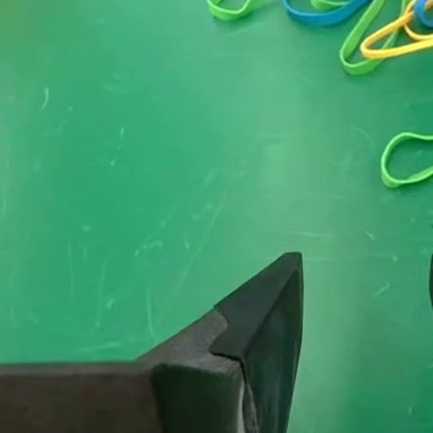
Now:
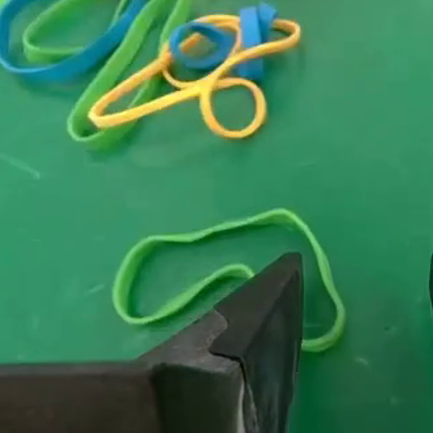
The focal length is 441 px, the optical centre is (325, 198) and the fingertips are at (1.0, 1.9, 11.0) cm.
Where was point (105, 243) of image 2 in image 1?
[365, 134]
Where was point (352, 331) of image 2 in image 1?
out of view
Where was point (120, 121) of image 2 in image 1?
[380, 56]
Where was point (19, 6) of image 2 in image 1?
out of view
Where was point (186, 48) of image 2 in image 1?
[426, 10]
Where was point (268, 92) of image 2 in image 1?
out of view
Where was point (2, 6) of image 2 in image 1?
out of view
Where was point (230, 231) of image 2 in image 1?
out of view
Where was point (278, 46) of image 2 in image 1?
out of view
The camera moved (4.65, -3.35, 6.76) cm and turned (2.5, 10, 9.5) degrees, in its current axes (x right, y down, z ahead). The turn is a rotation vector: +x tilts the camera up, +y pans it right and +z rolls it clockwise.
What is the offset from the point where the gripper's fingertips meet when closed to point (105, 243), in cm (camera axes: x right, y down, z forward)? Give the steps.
In image 1: (365, 134)
Lens distortion: small
Corrected for the turn = (365, 134) rotated by (-2.5, -10, -9.5) degrees = (279, 154)
Disparity in x = 279 - 105 = 174 px
Pixels from centre = 279 - 325 = -46 px
Depth = (focal length · move right - pixels from centre · move ahead) / disparity = (441 · 4.65 - (-46) · 6.76) / 174 = (2050.65 - (-310.96)) / 174 = 2361.61 / 174 = 13.6 cm
Right of the camera = (x - centre x) · depth / focal length = (105 - 325) · 13.6 / 441 = -6.8 cm
Down from the camera = (y - centre y) · depth / focal length = (243 - 198) · 13.6 / 441 = 1.4 cm
Offset = (right, down, depth) - fingertips = (-6.8, 1.4, 13.6) - (1.0, 1.9, 11.0) = (-7.8, -0.5, 2.6) cm
Between the fingers? no
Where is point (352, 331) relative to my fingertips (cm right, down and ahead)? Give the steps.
In image 1: out of view, so can't triangulate
Estimated depth ≈ 11.4 cm
Right of the camera = (x - centre x) · depth / focal length = (352 - 325) · 11.4 / 441 = 0.7 cm
Down from the camera = (y - centre y) · depth / focal length = (331 - 198) · 11.4 / 441 = 3.4 cm
Offset = (right, down, depth) - fingertips = (0.7, 3.4, 11.4) - (1.0, 1.9, 11.0) = (-0.3, 1.5, 0.4) cm
Between the fingers? maybe
